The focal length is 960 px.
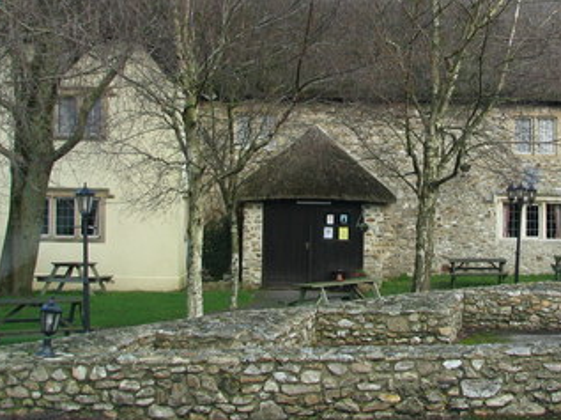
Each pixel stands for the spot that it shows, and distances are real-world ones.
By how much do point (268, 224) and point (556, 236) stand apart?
27.1 feet

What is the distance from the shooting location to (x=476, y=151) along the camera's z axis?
23.8m

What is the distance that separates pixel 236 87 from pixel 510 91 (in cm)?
843

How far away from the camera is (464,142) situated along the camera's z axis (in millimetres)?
18874

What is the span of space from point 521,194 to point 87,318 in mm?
10761

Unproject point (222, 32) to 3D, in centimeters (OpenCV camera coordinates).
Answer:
(-95, -289, 1566)

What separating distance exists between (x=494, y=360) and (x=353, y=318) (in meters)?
5.36

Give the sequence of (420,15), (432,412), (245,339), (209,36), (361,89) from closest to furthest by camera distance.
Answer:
1. (432,412)
2. (245,339)
3. (209,36)
4. (420,15)
5. (361,89)

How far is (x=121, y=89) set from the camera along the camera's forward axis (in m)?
20.4

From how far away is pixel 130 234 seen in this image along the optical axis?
2606 cm

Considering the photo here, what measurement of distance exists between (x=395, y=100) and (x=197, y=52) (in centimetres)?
712

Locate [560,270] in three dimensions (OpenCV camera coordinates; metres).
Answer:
(6.79, 1.48, 22.95)

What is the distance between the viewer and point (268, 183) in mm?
25431

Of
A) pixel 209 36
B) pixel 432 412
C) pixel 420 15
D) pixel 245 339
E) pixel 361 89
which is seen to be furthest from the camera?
pixel 361 89

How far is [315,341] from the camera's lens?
14477 millimetres

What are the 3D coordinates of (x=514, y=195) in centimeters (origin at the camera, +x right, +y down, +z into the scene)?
(545, -32, 2206)

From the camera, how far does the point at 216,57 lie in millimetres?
15636

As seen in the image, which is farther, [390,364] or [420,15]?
[420,15]

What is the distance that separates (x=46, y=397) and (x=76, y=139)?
11.7 meters

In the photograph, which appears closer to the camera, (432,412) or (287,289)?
(432,412)

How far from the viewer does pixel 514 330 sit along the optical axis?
17.0m

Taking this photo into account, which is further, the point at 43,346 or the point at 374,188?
the point at 374,188

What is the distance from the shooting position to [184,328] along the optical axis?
12.1 m
